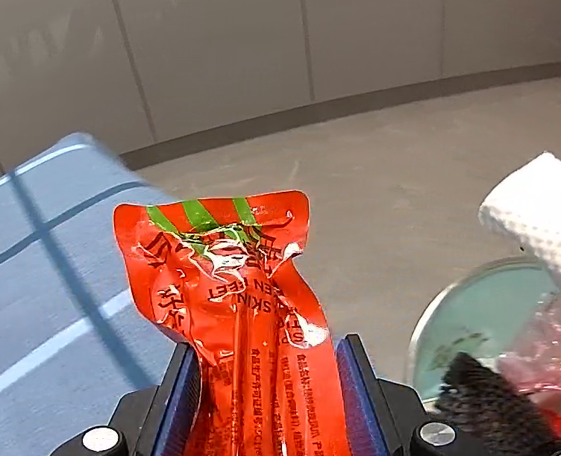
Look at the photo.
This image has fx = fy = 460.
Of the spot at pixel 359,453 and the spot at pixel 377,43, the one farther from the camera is the spot at pixel 377,43.
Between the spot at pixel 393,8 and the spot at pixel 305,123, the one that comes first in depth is the spot at pixel 393,8.
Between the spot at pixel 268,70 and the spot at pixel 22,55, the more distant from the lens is the spot at pixel 268,70.
